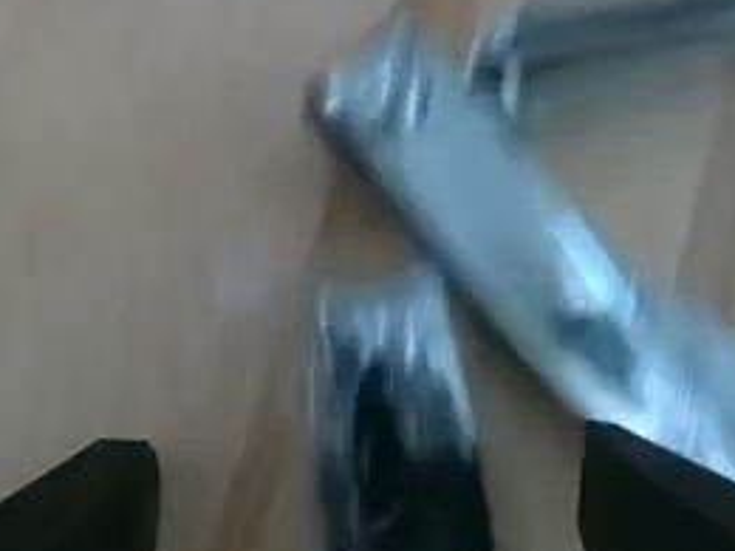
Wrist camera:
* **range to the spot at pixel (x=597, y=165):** 4.8 inches
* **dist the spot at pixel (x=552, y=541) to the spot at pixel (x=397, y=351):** 1.2 inches
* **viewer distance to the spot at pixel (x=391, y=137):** 4.2 inches
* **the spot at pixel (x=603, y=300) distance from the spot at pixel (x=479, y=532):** 1.2 inches
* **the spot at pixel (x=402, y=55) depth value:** 4.2 inches
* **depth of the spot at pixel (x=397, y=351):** 4.3 inches
